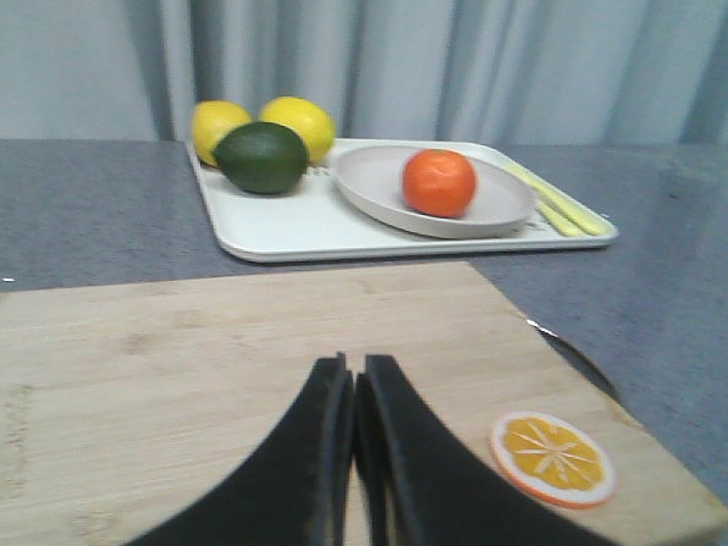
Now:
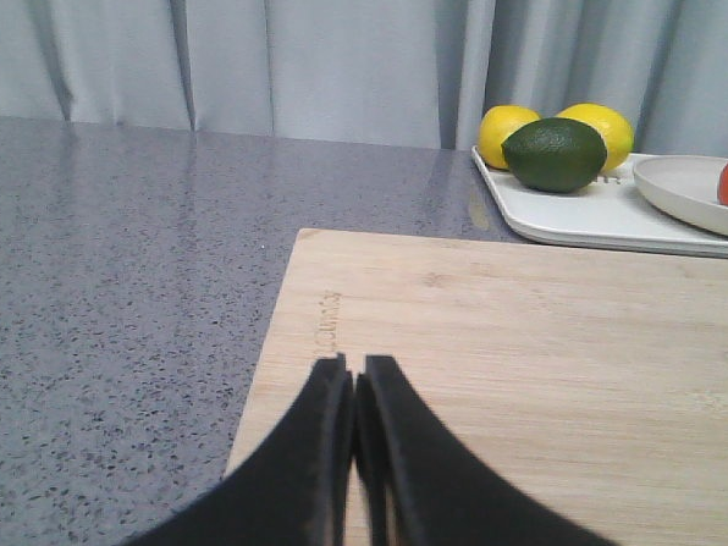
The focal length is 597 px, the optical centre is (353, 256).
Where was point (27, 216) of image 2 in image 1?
out of view
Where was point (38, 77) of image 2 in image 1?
out of view
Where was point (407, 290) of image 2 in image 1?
[107, 364]
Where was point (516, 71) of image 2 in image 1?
[224, 58]
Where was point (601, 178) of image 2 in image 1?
[312, 170]
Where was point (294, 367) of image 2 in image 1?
out of view
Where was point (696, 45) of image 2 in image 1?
[385, 34]
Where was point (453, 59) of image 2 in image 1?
[157, 46]
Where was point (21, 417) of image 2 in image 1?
out of view
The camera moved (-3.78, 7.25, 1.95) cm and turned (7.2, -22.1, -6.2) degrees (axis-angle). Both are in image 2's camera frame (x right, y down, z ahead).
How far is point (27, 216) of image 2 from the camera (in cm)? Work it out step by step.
Same point in image 1: out of view, so can't triangulate
Depth by eye ≈ 40.8 cm
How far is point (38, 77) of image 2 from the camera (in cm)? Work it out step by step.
Same point in image 1: out of view, so can't triangulate
Depth by eye ≈ 64.4 cm
